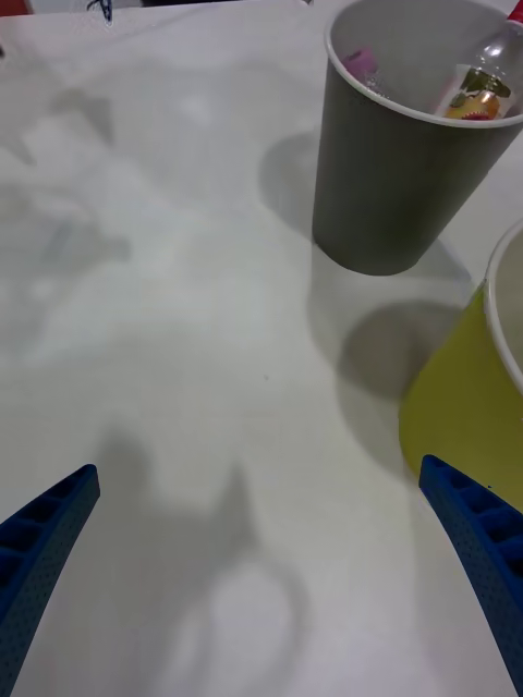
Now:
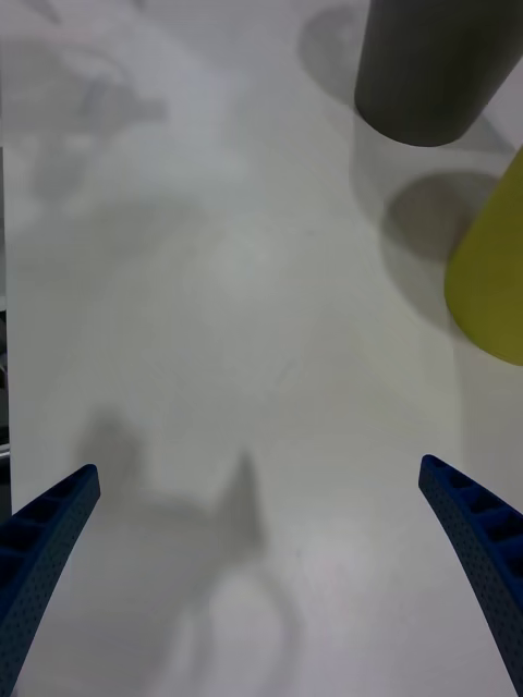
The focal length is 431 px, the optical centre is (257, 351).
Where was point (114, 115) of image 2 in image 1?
[79, 259]
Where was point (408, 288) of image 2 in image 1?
[362, 431]
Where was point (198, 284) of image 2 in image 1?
[154, 440]
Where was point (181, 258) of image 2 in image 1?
[138, 411]
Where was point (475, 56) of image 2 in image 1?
[415, 215]
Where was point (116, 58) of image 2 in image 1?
[83, 198]
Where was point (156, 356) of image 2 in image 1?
[109, 522]
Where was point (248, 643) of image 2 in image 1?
out of view
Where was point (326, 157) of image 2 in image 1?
[283, 292]
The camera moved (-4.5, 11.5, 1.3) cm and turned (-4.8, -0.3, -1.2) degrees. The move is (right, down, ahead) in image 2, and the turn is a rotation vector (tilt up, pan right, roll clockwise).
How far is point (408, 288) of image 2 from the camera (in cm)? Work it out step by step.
In image 1: (362, 431)
Lens distortion: small
Without the rotation = (362, 431) rotated by (4.8, 0.3, 1.2) degrees = (362, 396)
Parallax in y = 396 - 288 = 108 px
Pixels from centre = 396 - 351 = 45 px
Depth = (focal length * move down - pixels from centre * move ahead) / parallax = (431 * 11.5 - 45 * 1.3) / 108 = (4956.5 - 58.5) / 108 = 4898 / 108 = 45.4 cm
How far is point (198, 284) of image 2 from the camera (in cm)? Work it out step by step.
In image 1: (154, 440)
Lens distortion: small
Without the rotation = (154, 440) rotated by (4.8, 0.3, 1.2) degrees = (156, 401)
Parallax in y = 401 - 284 = 117 px
Pixels from centre = 401 - 351 = 50 px
Depth = (focal length * move down - pixels from centre * move ahead) / parallax = (431 * 11.5 - 50 * 1.3) / 117 = (4956.5 - 65) / 117 = 4891.5 / 117 = 41.8 cm
